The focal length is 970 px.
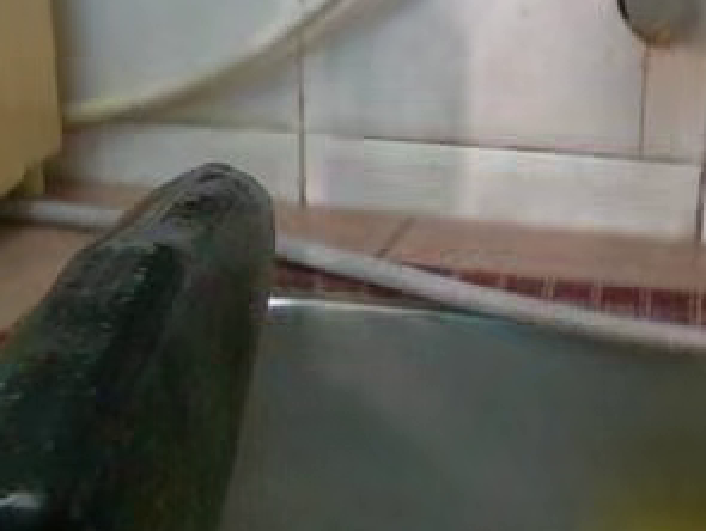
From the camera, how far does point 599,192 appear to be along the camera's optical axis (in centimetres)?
43.2

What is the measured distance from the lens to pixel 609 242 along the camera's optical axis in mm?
425

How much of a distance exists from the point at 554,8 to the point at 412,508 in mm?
222

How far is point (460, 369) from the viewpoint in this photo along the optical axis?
1.253 feet

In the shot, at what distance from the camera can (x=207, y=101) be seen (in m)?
0.47

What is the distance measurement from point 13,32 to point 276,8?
11.5 centimetres

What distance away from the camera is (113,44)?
0.47 m

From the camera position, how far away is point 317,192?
0.47 m

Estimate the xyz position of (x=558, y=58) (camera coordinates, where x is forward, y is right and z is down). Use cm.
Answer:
(41.7, 9.2, -9.3)

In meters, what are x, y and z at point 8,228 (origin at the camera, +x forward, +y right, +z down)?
(0.435, -0.150, -0.018)

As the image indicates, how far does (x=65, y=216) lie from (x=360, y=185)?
13.4cm

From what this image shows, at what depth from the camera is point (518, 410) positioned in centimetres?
38.1

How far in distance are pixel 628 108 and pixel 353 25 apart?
0.432 feet

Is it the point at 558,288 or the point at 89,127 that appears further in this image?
the point at 89,127

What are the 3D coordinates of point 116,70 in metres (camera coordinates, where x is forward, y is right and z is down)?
(0.479, -0.117, -0.097)

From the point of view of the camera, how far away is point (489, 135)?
439mm

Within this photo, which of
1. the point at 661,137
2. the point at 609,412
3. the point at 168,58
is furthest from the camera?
the point at 168,58

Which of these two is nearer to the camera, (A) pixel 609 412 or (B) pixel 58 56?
(A) pixel 609 412

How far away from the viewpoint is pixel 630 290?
37.8 centimetres

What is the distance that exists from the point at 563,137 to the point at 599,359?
115 mm

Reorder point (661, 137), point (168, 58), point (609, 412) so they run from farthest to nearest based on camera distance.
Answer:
point (168, 58) → point (661, 137) → point (609, 412)

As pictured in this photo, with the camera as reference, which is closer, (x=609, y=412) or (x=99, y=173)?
(x=609, y=412)

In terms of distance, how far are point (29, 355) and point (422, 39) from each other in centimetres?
38.4
